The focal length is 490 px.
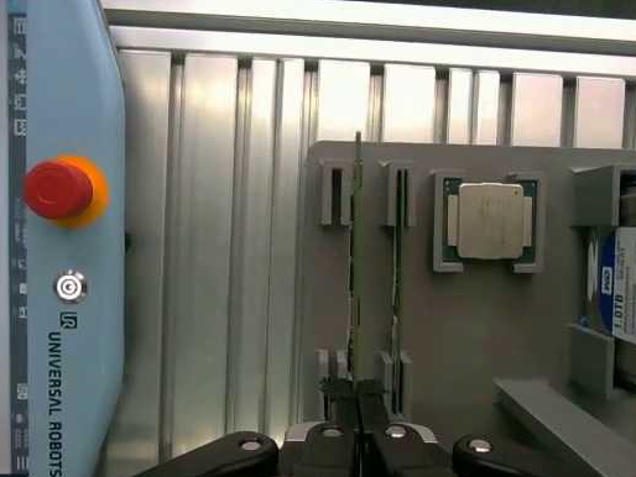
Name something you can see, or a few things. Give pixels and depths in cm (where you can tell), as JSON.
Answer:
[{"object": "teach pendant", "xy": [25, 237], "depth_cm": 25.9}, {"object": "square silver processor chip", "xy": [491, 219], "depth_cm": 27.4}, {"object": "ram", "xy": [358, 250]}]

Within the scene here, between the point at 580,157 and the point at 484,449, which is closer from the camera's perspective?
the point at 484,449

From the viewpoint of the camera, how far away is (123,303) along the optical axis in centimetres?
26.5

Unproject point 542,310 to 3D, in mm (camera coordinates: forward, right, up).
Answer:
(290, 136, -44)

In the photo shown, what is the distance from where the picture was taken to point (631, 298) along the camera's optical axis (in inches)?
9.55

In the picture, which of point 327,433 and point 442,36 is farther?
point 442,36

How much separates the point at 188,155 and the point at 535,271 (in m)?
0.215

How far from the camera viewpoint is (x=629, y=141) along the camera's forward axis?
300 mm

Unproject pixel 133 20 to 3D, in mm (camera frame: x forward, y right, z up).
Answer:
(294, -111, 131)

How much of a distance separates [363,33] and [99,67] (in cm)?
15.1

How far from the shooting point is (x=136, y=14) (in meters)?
0.292

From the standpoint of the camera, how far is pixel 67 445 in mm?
262

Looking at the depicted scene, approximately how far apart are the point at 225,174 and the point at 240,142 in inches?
0.86

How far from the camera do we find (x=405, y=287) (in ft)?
0.945

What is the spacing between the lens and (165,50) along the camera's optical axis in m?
0.293

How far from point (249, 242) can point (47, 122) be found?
123 millimetres

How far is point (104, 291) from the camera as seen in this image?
0.848 ft
